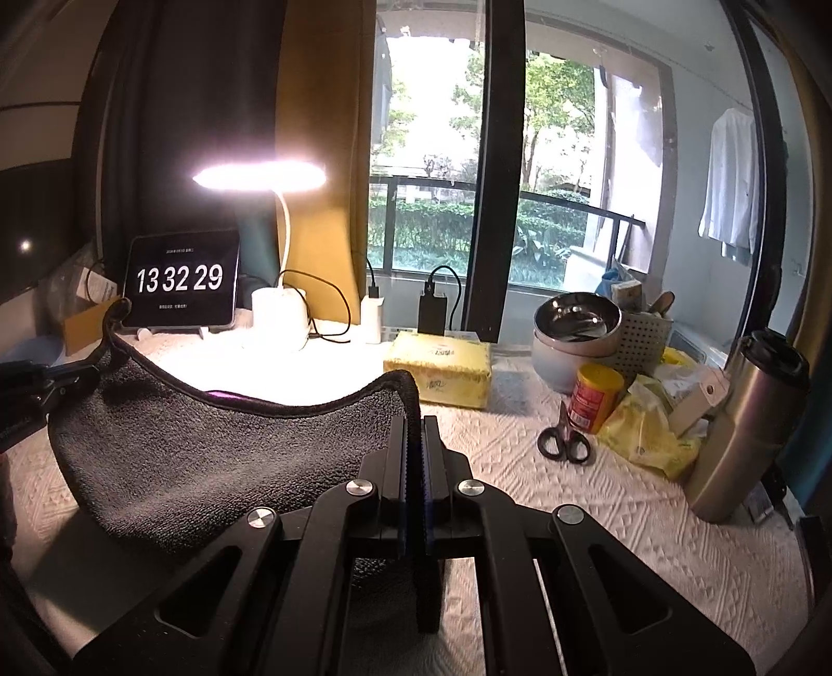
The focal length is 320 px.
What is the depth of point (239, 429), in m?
0.15
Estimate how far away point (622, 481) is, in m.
0.23
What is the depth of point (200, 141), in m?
0.40
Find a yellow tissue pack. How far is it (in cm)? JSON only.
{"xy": [449, 369], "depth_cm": 34.0}
